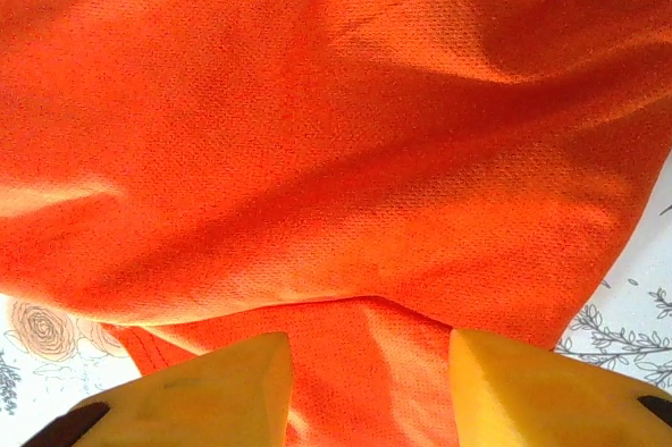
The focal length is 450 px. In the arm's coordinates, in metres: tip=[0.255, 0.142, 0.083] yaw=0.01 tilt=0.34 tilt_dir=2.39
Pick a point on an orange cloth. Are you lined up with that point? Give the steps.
Orange cloth: at (363, 134)
Spot straight below the gripper: (410, 260)
Gap right in the image ~ -0.018 m
Gap up in the image ~ 0.040 m
Image right, in the arm's axes = (cos(yaw), sin(yaw)) = (cos(0.01), sin(0.01)) = (1.000, 0.010)
Image up, in the arm's axes = (-sin(yaw), cos(yaw)) = (-0.010, 1.000)
Move = gap right * image right + gap up * image up = -0.018 * (1.000, 0.010) + 0.040 * (-0.010, 1.000) = (-0.018, 0.040) m
New position = tip + move = (0.255, 0.142) + (-0.018, 0.040) = (0.237, 0.182) m
Length of the move = sqrt((-0.018)**2 + 0.040**2) = 0.044 m
Lined up (within 0.02 m)? 0.044 >= 0.02, so no
